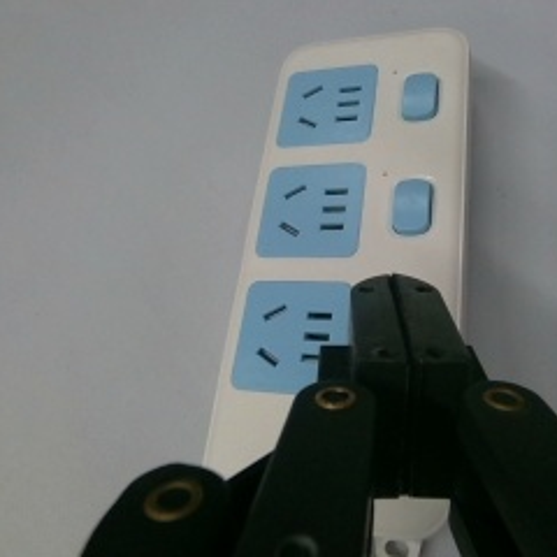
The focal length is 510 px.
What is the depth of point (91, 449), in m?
0.187
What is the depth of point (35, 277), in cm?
22.7
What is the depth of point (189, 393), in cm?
18.4
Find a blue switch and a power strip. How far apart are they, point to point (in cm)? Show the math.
Blue switch: pixel (416, 191), depth ≈ 15.5 cm
Power strip: pixel (358, 214), depth ≈ 15.9 cm
Gap across the image ≈ 1.9 cm
Depth gap = 15.9 - 15.5 = 0.4 cm
Straight-line distance = sqrt(gap across the image^2 + depth gap^2) = sqrt(1.9^2 + 0.4^2) = 1.9 cm
